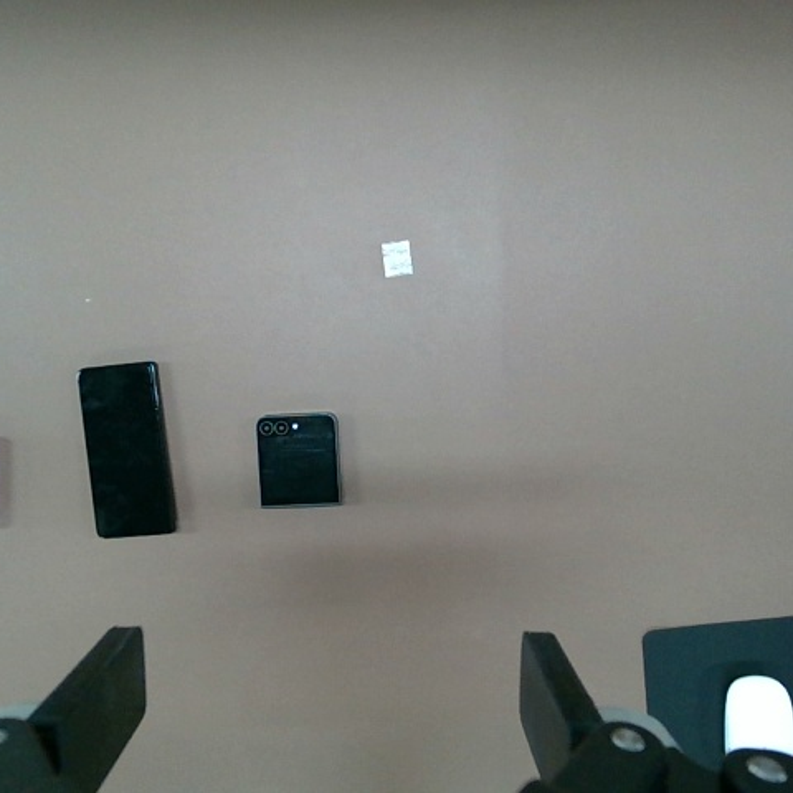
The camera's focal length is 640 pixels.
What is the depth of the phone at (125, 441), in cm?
58.0
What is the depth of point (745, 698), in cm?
57.9
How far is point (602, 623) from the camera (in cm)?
58.5
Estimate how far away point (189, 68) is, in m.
0.55
